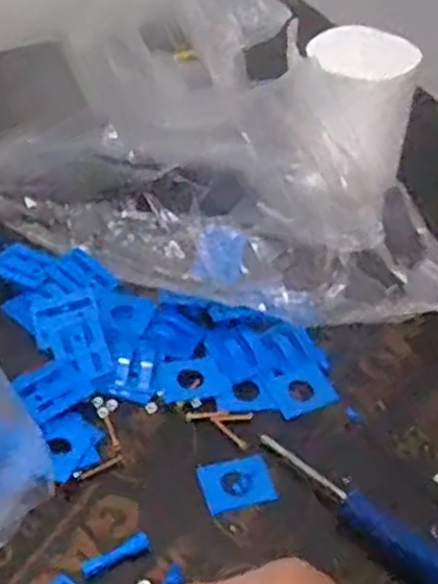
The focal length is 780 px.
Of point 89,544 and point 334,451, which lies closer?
point 89,544

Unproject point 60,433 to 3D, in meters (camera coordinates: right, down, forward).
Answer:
(-0.096, 0.086, 0.471)

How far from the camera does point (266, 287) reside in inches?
22.61

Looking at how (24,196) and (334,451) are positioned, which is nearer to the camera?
(334,451)

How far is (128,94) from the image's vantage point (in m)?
0.725

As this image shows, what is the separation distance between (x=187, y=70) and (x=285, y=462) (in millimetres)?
474

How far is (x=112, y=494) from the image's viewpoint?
45.3 centimetres

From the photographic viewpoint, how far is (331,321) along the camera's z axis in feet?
1.818

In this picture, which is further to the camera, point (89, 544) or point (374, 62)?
point (374, 62)

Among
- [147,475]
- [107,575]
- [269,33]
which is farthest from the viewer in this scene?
[269,33]

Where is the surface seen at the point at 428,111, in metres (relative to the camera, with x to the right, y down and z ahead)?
(0.217, -0.186, 0.822)

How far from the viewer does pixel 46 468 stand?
1.477ft

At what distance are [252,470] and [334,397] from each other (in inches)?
3.35

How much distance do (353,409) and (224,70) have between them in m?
0.353

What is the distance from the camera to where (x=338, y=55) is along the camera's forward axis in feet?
2.088

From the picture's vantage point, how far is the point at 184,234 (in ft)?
2.001

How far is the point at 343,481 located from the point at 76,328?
0.201 metres

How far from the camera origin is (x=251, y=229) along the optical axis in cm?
60.7

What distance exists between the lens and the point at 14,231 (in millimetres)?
622

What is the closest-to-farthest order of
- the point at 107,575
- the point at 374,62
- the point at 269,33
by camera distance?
the point at 107,575, the point at 374,62, the point at 269,33

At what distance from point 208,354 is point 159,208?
143mm

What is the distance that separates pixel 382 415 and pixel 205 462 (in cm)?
12.4

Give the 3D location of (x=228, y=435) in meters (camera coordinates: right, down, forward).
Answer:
(0.006, 0.090, 0.486)
